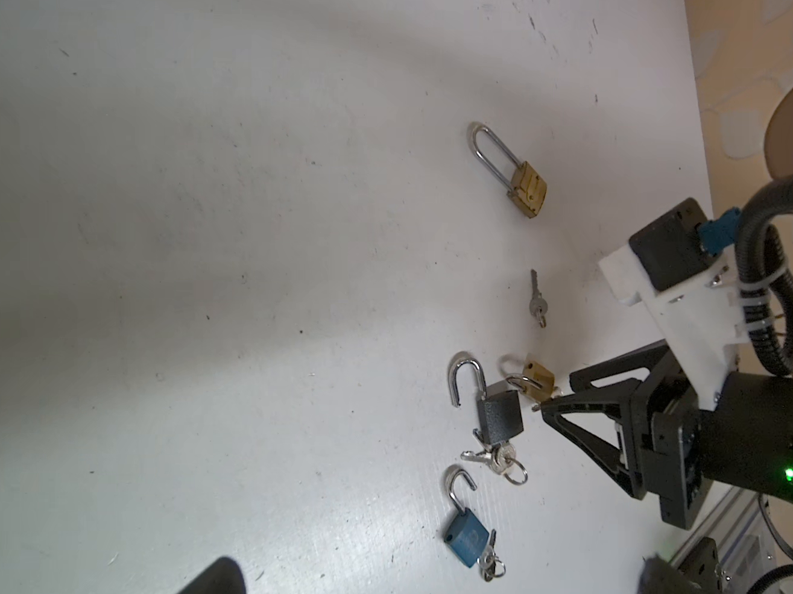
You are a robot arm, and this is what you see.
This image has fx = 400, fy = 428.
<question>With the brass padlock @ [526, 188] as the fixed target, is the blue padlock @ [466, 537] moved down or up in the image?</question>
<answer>up</answer>
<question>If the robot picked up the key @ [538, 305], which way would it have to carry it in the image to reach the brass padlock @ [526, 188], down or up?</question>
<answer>up</answer>
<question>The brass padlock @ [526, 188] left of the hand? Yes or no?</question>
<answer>no</answer>
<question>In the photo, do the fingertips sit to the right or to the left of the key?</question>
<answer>left</answer>
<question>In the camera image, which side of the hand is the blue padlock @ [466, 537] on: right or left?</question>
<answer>right</answer>
